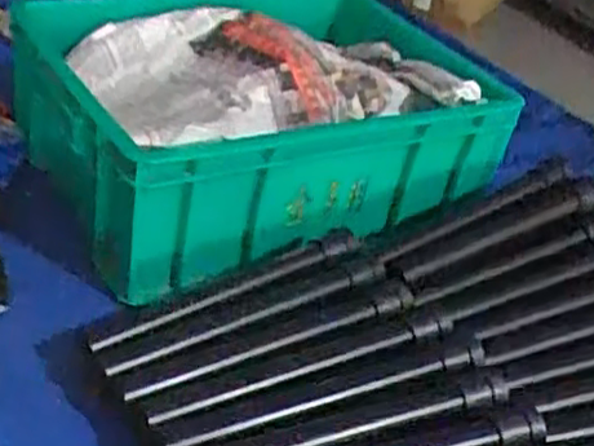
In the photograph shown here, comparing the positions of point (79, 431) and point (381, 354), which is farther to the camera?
point (381, 354)

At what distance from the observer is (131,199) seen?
1.983 ft

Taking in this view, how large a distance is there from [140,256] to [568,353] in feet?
1.111

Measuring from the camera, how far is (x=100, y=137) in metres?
0.603

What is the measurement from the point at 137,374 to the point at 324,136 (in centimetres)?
23.4

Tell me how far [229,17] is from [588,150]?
1.488 ft

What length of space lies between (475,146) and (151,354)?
37.7 centimetres

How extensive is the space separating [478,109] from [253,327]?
0.968 ft

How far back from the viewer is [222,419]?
53.1 cm

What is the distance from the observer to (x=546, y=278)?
2.386 feet

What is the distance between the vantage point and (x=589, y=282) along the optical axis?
0.729 metres

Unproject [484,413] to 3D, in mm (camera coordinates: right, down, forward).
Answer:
(126, 127, 567)

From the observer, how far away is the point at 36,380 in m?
0.567

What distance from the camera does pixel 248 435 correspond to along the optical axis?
52.6cm

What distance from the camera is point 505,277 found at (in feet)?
2.361

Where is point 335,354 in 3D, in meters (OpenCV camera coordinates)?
(0.027, 0.094, 0.596)

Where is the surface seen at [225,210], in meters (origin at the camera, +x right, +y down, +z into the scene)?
(-0.056, -0.010, 0.654)

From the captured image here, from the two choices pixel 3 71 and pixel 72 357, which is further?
pixel 3 71

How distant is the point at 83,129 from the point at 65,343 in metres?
0.159

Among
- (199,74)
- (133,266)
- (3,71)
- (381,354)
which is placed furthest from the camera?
(3,71)

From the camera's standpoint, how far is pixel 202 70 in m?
0.759

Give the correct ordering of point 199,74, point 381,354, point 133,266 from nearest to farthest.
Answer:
point 381,354
point 133,266
point 199,74
